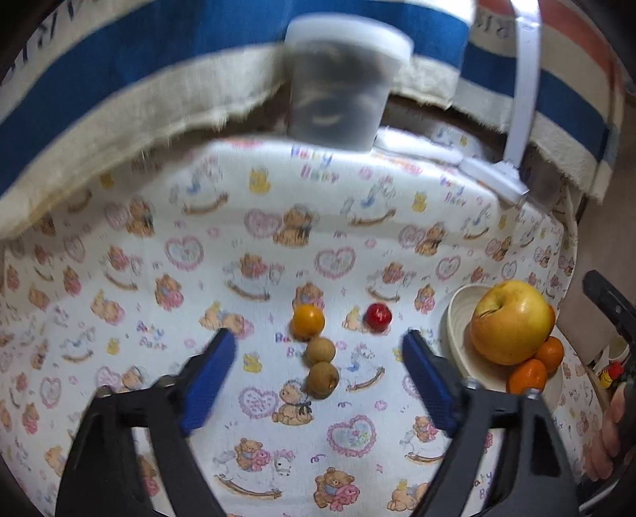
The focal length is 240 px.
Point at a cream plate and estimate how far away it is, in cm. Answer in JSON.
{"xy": [457, 314], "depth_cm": 24.6}
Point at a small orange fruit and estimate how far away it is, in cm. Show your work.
Pixel: (308, 321)
Edges: (291, 322), (324, 322)
Size in pixels = 324 - 291 = 33 px
Physical size ≈ 2.9 cm
Depth = focal length × physical size / size in pixels = 240 × 2.9 / 33 = 21.1 cm
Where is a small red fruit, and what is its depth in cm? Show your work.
Pixel: (379, 316)
Edges: (368, 327), (387, 307)
Size in pixels = √((387 - 368)² + (327 - 307)²) = 28 px
Physical size ≈ 2.6 cm
Depth = focal length × physical size / size in pixels = 240 × 2.6 / 28 = 22.3 cm
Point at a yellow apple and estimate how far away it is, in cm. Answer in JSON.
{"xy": [513, 322], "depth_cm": 15.7}
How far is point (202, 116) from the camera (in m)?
0.120
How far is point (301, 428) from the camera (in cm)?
14.4
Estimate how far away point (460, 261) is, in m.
0.245
